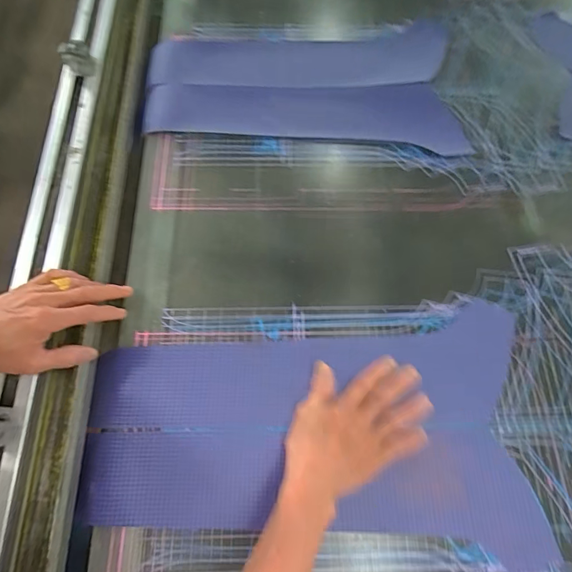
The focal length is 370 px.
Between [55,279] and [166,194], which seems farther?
[166,194]

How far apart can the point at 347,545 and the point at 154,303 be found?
1.096ft

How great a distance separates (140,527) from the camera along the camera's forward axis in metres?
0.370

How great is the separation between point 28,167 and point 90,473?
5.088 feet

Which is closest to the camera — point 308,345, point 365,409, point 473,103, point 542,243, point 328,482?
point 328,482

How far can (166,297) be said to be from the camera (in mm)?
454

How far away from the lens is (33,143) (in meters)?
1.518

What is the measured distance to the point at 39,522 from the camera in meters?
0.365

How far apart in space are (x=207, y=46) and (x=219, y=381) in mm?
502

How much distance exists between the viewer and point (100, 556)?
36.4 centimetres

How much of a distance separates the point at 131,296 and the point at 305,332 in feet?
0.701

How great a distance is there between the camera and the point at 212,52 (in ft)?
1.832

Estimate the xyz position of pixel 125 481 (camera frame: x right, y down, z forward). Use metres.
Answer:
(-0.166, 0.202, 0.383)

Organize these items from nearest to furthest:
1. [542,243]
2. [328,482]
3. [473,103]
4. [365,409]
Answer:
[328,482]
[365,409]
[542,243]
[473,103]

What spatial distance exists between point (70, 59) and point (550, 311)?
2.335ft

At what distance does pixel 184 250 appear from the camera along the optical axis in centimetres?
47.1

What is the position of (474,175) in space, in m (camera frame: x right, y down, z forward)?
(0.258, -0.151, 0.508)

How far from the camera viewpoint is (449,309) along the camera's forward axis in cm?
44.9

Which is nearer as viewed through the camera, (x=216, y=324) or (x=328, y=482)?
(x=328, y=482)

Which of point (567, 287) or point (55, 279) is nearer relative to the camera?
point (55, 279)

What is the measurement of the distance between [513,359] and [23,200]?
1726 mm

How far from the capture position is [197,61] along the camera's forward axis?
557mm

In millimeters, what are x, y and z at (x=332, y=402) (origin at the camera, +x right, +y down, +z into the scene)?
(50, 123, 392)
